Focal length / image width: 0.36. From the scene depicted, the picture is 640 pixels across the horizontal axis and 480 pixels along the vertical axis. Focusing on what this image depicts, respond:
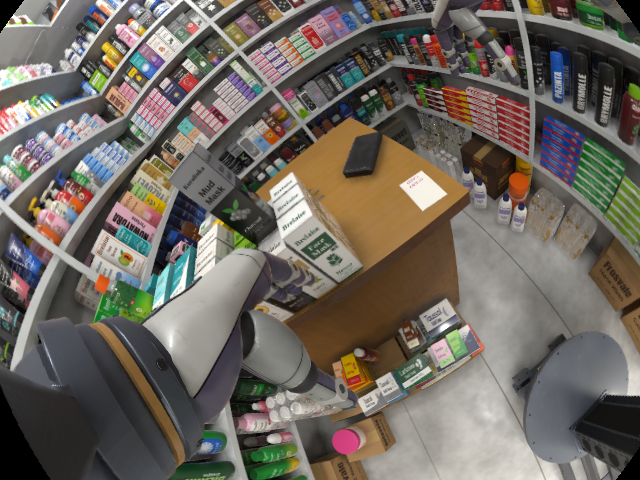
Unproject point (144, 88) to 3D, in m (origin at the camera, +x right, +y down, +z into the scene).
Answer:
(-0.910, -0.786, 0.756)

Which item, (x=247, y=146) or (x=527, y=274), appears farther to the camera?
(x=247, y=146)

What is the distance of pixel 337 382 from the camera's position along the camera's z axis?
0.13 meters

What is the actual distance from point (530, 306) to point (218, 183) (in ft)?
3.89

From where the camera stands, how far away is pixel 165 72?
0.80 meters

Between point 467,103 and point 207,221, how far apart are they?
1.21 metres

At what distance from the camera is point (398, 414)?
776 mm

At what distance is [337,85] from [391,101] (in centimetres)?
39.3

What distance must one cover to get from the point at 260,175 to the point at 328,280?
113.7 centimetres

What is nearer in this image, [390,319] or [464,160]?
[390,319]

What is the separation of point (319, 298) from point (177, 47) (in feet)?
4.31

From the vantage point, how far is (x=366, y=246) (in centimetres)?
42.5

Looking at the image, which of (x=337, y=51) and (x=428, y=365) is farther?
(x=337, y=51)

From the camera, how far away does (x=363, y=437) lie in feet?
2.10

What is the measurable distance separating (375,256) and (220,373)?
36.5 cm

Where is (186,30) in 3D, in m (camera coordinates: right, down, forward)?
(-0.658, -1.033, 0.652)

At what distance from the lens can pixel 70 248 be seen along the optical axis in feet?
1.24

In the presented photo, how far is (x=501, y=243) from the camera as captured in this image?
891mm

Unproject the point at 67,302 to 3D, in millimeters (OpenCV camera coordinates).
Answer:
(-748, 185, 361)

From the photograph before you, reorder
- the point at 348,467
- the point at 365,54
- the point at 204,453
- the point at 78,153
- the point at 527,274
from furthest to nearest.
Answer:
the point at 365,54
the point at 527,274
the point at 348,467
the point at 78,153
the point at 204,453

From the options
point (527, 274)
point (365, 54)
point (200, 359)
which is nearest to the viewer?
point (200, 359)

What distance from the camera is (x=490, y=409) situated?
566mm

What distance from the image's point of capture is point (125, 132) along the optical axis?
96.3cm
